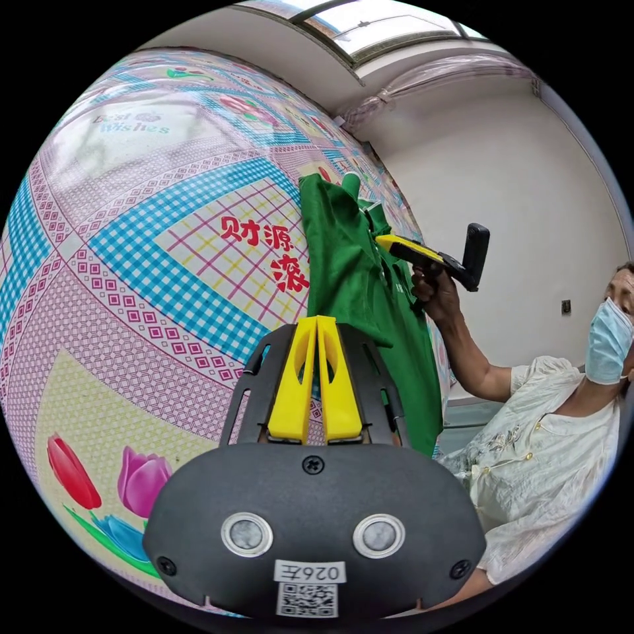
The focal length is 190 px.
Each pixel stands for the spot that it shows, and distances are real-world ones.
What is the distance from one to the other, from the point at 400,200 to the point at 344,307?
1.464 metres

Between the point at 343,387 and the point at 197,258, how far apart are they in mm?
132

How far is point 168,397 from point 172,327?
0.043m

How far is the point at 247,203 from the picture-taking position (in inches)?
6.33

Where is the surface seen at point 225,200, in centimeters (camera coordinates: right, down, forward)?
(-9.0, -11.7, 14.2)

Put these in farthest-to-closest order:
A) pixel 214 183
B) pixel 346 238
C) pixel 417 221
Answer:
pixel 417 221
pixel 346 238
pixel 214 183

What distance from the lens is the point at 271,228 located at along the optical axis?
178mm

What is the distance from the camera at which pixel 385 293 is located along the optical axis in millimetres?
346

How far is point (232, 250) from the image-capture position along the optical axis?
0.140 m

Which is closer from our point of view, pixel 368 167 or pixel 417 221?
pixel 368 167

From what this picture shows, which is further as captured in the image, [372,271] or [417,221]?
[417,221]

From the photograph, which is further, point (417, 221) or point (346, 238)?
point (417, 221)

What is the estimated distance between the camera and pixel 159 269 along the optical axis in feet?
0.308

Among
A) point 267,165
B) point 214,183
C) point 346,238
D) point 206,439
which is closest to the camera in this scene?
point 206,439

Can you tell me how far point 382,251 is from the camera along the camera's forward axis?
0.416 m

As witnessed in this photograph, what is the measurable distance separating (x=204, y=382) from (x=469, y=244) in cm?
38.3

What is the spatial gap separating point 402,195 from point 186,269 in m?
1.628

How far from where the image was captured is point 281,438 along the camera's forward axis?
6.2cm

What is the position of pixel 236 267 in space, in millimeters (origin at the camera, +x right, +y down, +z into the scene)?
(-68, -45, 140)

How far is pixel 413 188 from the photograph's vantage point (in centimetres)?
113.0

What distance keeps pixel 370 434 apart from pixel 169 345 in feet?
0.390

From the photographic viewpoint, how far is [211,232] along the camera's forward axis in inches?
5.02

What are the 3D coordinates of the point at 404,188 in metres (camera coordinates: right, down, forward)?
(0.682, -1.078, 1.168)
